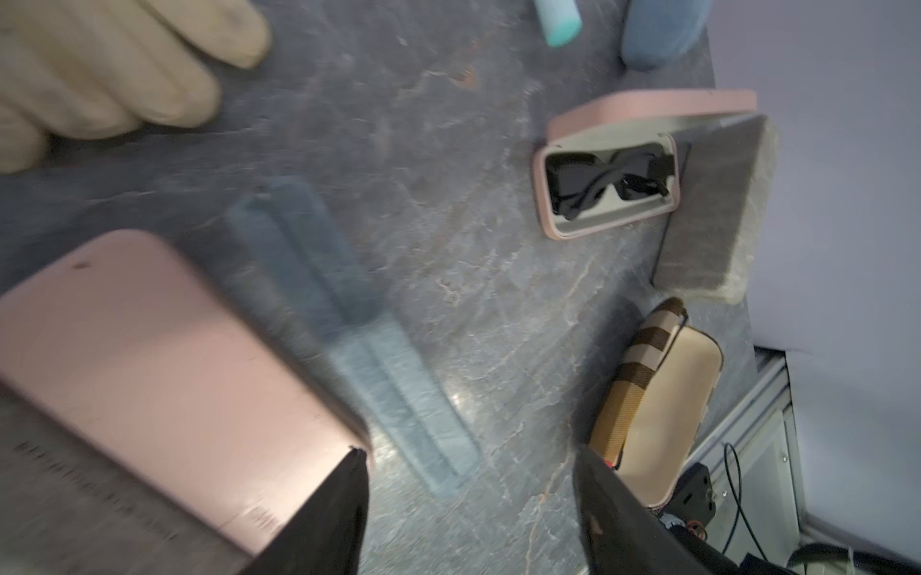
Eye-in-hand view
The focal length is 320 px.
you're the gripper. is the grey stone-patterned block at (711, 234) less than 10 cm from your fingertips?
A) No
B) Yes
A
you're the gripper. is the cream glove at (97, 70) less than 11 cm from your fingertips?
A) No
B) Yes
A
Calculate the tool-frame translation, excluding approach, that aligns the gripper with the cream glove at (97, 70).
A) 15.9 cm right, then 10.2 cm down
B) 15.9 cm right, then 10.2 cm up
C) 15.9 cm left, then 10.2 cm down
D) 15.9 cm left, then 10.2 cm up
D
